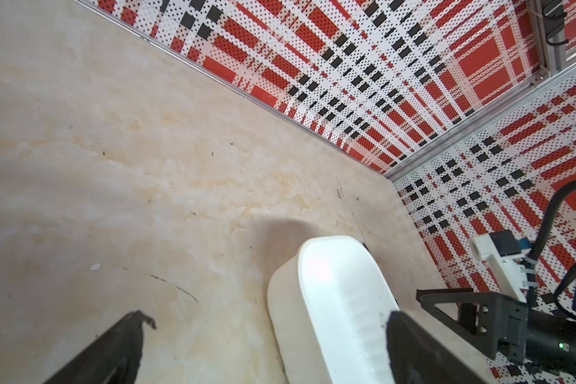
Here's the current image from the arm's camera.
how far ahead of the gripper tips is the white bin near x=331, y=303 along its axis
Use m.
around 0.168 m

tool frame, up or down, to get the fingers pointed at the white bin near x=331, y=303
down

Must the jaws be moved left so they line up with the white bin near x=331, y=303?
no

